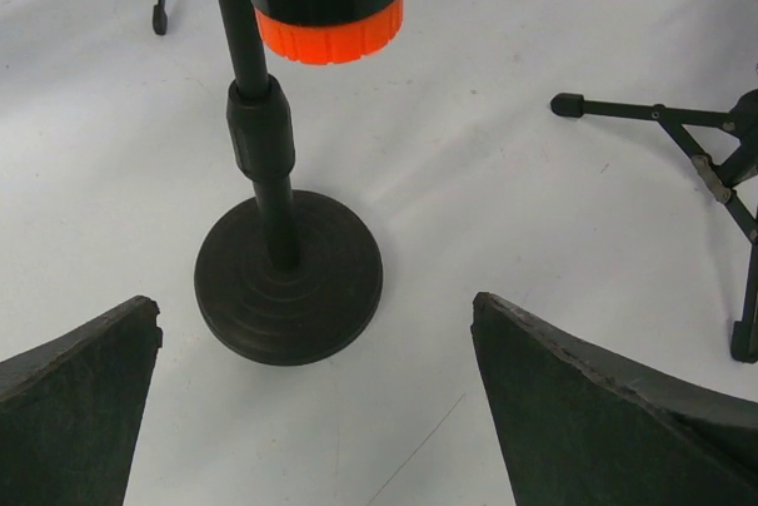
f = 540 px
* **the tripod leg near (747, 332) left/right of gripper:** Right
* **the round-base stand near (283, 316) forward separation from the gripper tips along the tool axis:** 3 inches
